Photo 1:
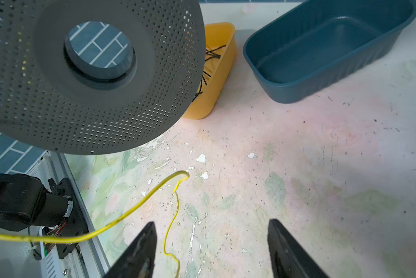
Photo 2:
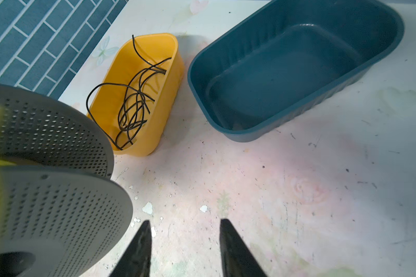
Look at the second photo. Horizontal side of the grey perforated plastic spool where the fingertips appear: right
